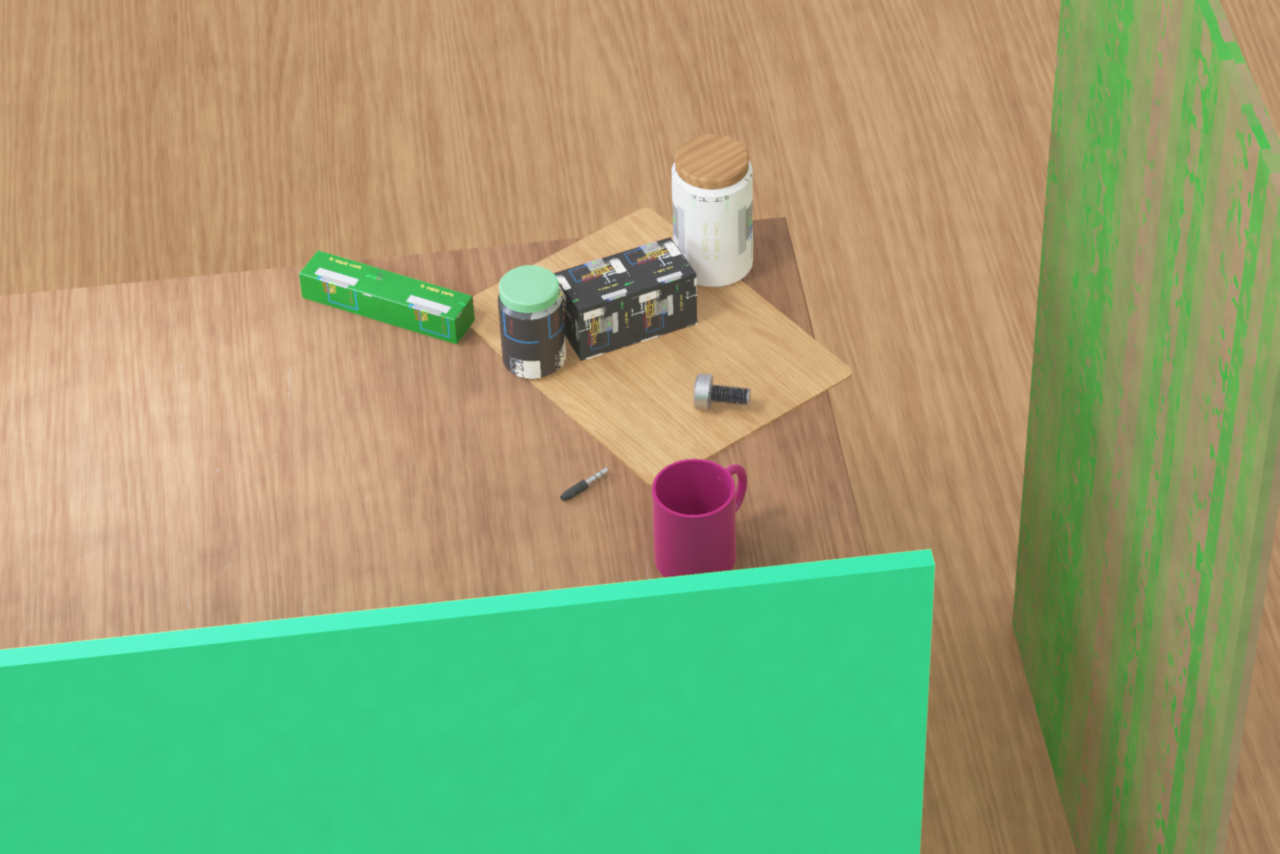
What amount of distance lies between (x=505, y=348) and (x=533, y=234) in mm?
1343

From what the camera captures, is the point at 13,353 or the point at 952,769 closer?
the point at 13,353

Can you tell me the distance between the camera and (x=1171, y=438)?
3104mm

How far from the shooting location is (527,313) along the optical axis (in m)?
3.293

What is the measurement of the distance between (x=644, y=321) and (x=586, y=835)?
62.3cm

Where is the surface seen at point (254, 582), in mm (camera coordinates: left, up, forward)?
(384, -155, 3159)

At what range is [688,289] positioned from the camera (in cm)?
337.4

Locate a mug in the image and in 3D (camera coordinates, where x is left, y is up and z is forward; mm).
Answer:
(696, 517), at (-55, -88, 3070)

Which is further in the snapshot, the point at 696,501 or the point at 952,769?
the point at 952,769

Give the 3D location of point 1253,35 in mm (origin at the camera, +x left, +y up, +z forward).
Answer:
(-961, 614, 4968)

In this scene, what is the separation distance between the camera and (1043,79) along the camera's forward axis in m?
4.902

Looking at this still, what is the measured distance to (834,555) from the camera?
3.164m

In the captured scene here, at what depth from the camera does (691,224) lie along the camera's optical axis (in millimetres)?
3397

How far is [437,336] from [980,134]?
1.621 m

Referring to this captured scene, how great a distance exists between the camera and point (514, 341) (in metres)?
3.321

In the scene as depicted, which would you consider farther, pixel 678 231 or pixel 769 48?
pixel 769 48

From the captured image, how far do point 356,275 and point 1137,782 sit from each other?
100.7cm

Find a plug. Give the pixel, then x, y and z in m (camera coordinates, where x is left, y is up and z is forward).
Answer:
(582,485), at (0.059, -0.060, 3.232)

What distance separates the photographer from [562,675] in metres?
2.851
